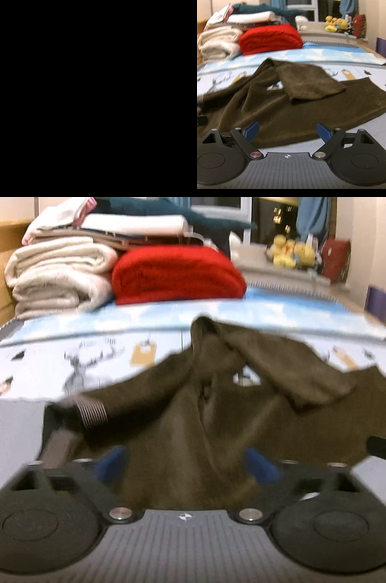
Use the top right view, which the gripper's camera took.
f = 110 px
Input: Estimate the distance between the camera and point (226, 45). A rough figure will do. Reply in plain English.
Output: 81 cm from the camera.
Input: Estimate the distance between the camera and the pants at (289, 113). A rough figure will do. Reply in plain English.
Output: 33 cm from the camera.
Input: Estimate the distance between the camera and point (315, 181). A rough figure will do. Reply in plain English.
Output: 4 cm from the camera.
Input: Estimate the distance between the camera and point (365, 65). A rough figure will do. Reply in plain English.
Output: 64 cm from the camera.
